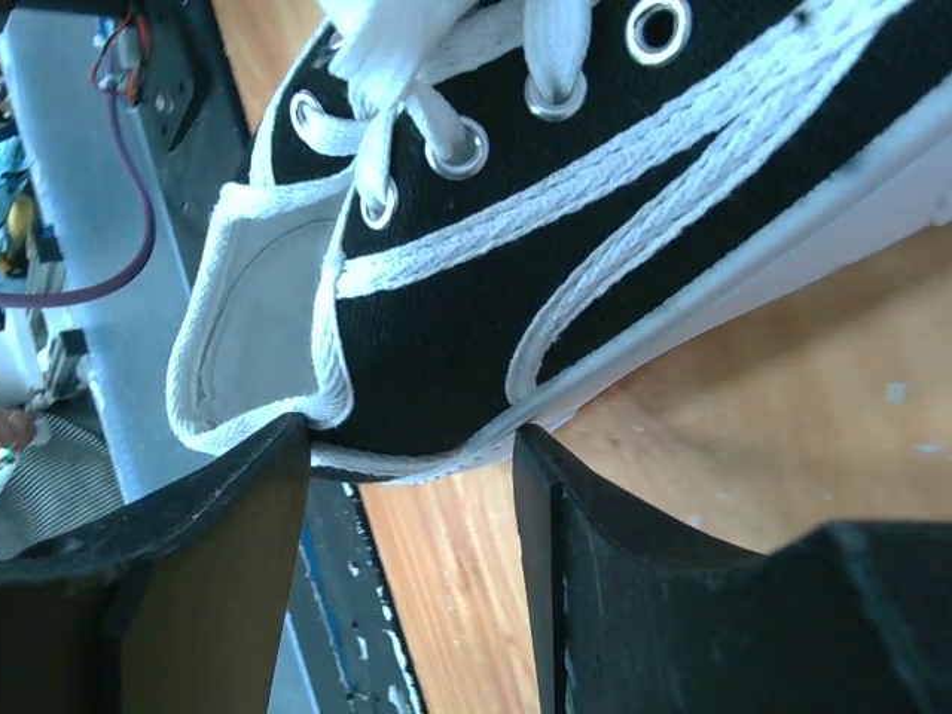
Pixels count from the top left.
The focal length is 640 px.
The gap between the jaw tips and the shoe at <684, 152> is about 8.8 centimetres.
